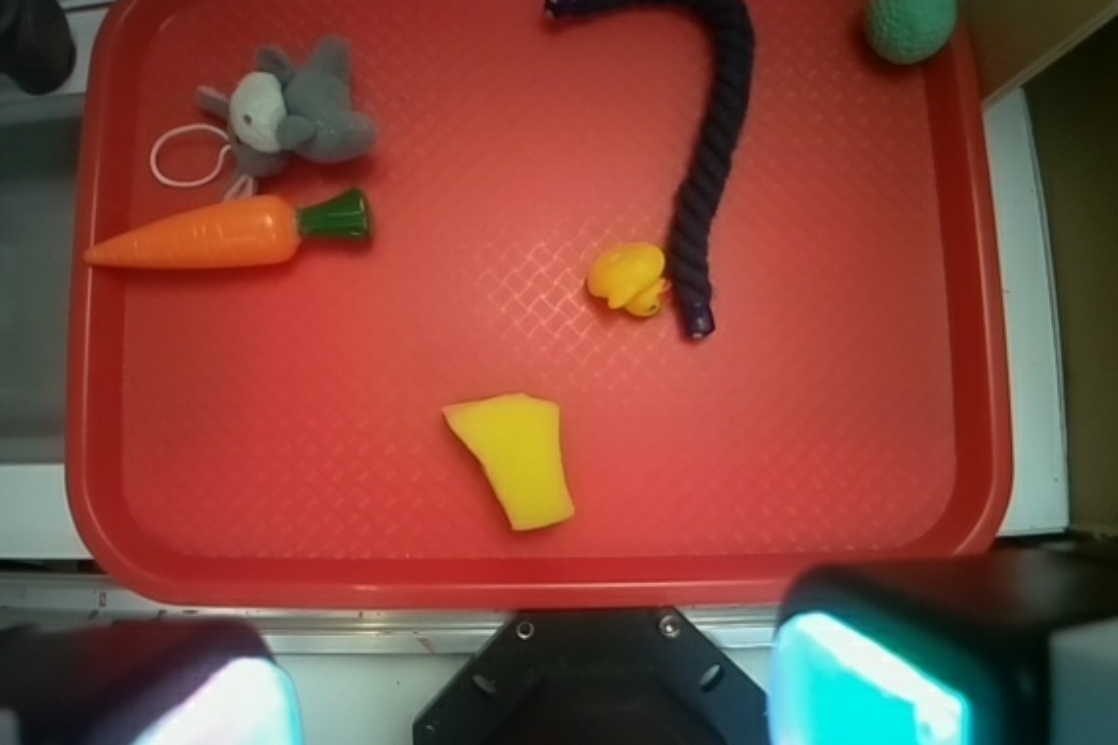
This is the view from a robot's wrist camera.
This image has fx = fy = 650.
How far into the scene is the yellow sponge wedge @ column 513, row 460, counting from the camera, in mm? It's about 272mm away.
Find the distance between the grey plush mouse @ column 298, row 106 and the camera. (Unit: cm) 27.6cm, roughly.
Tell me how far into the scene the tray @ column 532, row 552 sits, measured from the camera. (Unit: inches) The camera is 11.1in from the tray @ column 532, row 552.
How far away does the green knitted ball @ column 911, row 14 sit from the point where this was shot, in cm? Roughly 27.6cm from the viewpoint.
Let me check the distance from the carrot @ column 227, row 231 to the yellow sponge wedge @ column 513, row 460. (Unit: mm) Somewhere around 157mm.
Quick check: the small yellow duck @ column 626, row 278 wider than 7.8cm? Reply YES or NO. NO
